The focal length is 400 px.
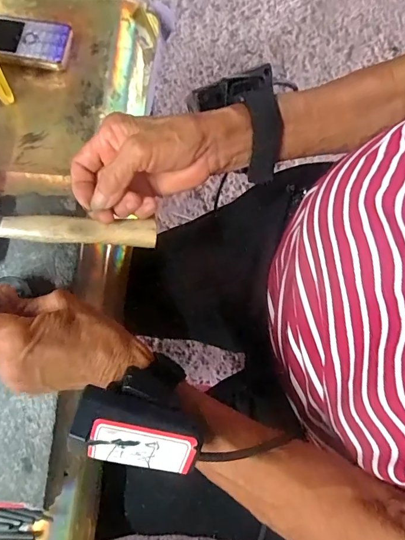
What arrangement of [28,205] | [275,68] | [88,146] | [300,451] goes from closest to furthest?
[300,451], [88,146], [28,205], [275,68]

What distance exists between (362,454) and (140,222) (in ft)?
0.739

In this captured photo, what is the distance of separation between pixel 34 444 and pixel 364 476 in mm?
219

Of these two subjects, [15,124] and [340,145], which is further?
[15,124]

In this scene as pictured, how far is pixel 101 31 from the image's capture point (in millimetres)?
478

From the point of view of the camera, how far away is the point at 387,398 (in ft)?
0.720

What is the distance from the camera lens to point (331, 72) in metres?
1.216

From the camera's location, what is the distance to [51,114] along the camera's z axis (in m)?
0.437

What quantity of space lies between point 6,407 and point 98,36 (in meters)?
0.423

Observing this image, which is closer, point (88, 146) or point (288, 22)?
point (88, 146)

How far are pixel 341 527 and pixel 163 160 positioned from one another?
25.1 cm

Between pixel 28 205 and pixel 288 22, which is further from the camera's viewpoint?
pixel 288 22

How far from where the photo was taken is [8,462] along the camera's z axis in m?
0.258

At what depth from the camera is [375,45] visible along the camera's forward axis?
4.111ft

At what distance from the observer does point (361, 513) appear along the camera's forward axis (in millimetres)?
217

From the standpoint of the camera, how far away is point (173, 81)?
1.160 meters

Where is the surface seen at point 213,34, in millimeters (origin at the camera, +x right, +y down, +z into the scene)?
(19, -677, 1233)

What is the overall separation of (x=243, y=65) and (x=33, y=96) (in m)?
0.883

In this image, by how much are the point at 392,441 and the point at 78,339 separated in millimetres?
188

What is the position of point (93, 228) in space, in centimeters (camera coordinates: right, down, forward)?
(-9.0, -3.3, 31.8)

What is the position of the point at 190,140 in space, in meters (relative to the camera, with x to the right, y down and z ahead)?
(-0.010, -0.088, 0.286)

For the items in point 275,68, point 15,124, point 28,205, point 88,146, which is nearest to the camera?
point 88,146

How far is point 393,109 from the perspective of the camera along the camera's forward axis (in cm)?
33.3
